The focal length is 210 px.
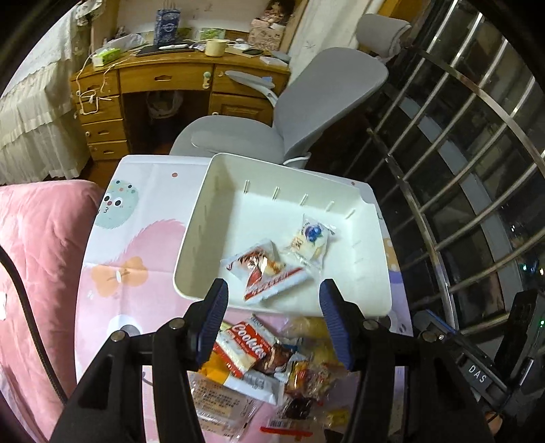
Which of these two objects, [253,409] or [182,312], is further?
[182,312]

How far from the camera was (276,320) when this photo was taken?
1.031 ft

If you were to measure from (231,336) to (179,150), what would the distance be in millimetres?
700

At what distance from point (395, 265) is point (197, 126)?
2.948ft

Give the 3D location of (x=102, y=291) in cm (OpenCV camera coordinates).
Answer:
(-28.0, 10.0, 25.3)

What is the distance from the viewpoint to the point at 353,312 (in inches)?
3.41

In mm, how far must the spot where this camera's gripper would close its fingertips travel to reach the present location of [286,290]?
221

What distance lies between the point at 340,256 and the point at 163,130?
1.435 metres

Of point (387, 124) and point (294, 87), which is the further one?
point (294, 87)

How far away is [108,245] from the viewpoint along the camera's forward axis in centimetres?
29.2

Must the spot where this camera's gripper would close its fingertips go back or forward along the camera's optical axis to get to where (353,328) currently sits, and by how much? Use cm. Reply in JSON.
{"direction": "back", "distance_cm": 5.3}

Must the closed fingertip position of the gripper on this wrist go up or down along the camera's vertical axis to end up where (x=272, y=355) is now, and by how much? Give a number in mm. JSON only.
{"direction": "down", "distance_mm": 126}

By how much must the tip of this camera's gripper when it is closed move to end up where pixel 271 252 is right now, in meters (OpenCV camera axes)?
(0.001, -0.003, 0.183)

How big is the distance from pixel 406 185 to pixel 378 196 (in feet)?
0.435

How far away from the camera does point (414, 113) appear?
0.465 meters

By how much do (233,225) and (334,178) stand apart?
0.311 m

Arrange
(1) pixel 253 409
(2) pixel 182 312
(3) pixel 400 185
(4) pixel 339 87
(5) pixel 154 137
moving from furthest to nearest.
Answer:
(5) pixel 154 137, (3) pixel 400 185, (4) pixel 339 87, (2) pixel 182 312, (1) pixel 253 409

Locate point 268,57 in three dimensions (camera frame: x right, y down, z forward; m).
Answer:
(-0.015, -0.895, 0.810)

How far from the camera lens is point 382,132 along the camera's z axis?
0.619 m

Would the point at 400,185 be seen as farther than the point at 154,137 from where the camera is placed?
No

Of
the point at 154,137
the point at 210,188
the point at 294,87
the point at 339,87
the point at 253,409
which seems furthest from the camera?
the point at 154,137

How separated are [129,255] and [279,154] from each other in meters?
0.415

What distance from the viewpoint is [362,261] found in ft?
1.235

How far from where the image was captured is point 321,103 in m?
0.512

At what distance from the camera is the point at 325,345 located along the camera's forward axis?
276mm

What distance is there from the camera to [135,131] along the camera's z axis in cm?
101.0

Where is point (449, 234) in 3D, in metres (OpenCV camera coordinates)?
(0.450, 0.009, 0.390)
